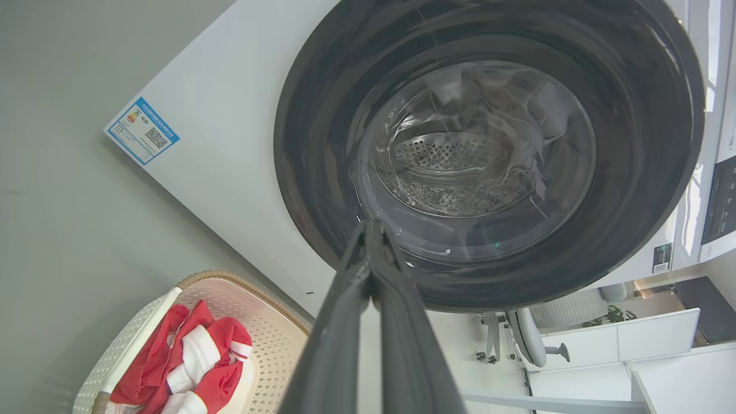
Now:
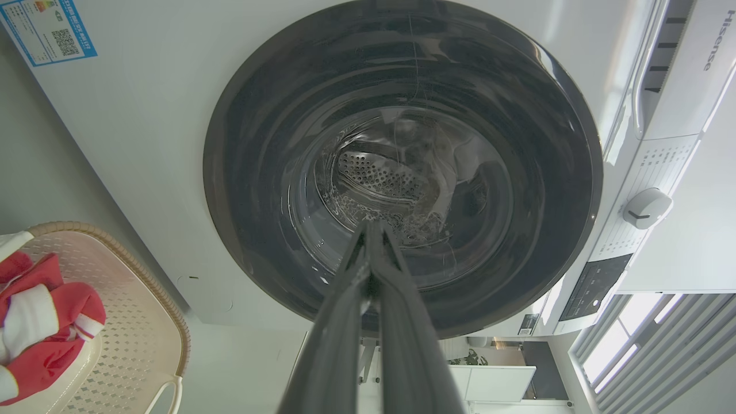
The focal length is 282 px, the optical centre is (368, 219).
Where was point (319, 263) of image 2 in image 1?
[403, 249]
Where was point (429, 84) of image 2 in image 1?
[456, 43]
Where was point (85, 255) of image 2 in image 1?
[224, 295]
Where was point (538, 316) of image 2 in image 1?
[672, 246]
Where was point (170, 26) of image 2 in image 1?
[223, 94]
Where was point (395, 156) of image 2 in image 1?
[451, 127]
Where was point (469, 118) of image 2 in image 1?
[511, 57]
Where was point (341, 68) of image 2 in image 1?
[366, 66]
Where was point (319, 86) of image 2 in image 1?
[353, 91]
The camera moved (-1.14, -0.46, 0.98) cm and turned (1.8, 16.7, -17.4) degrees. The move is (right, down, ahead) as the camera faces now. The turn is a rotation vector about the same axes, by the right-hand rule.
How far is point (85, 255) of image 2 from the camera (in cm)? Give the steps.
In image 1: (224, 295)
Lens distortion: too large to triangulate
Depth by eye: about 33.3 cm
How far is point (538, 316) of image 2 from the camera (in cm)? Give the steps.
In image 1: (672, 246)
Lens distortion: too large to triangulate
Depth by eye: about 45.9 cm
